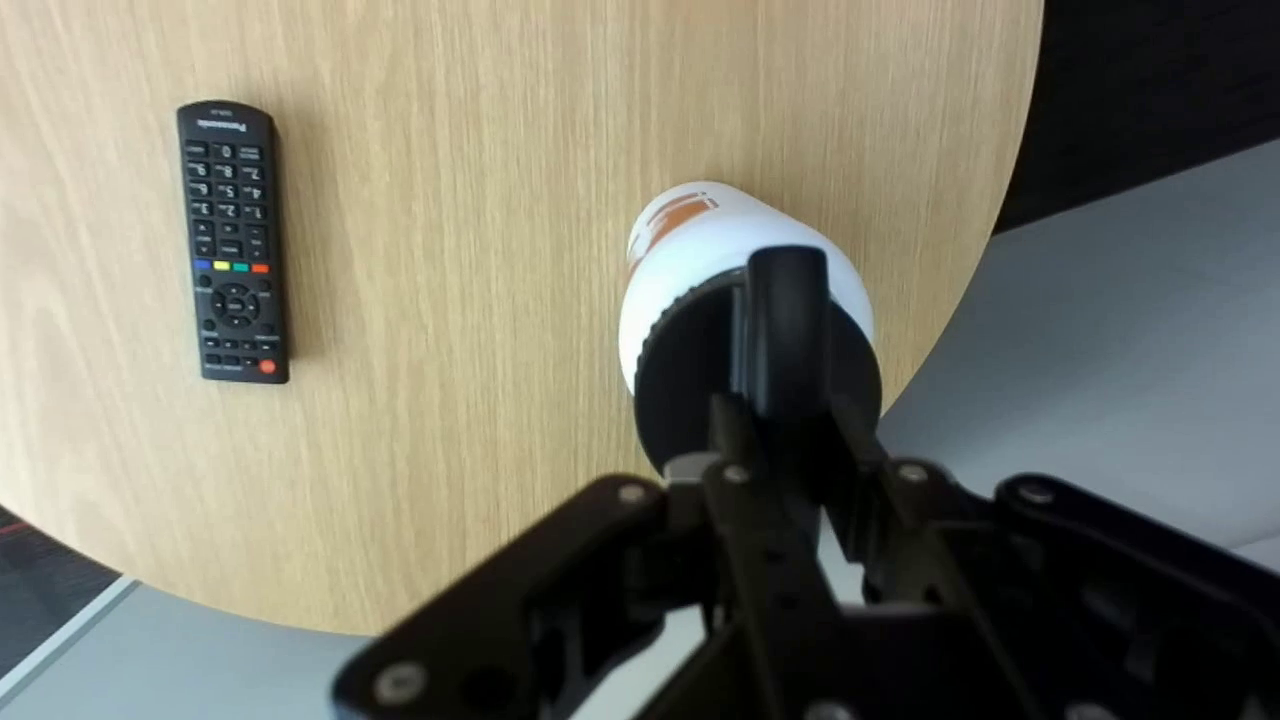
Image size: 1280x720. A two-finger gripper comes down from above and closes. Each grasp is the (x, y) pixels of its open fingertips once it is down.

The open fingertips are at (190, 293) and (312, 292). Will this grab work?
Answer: Yes

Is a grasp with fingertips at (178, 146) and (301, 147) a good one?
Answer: No

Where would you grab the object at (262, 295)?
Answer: [[175, 238], [319, 250]]

